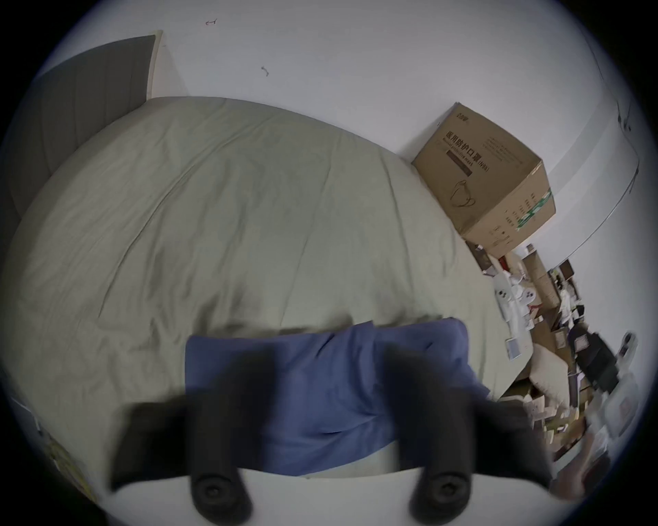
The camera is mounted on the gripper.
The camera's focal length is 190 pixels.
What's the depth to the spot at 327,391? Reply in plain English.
Roughly 17.9 cm from the viewpoint.
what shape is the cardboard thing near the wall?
it's a boxy, rectangular shape with flat sides.
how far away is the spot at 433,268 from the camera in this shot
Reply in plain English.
Somewhere near 42.9 cm.
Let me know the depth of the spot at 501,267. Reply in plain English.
Roughly 80.3 cm.
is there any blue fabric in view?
yes, a piece of blue fabric is lying right by the gripper.
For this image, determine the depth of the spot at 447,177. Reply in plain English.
The spot at 447,177 sits about 76.7 cm away.
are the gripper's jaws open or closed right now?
open, with a wide gap
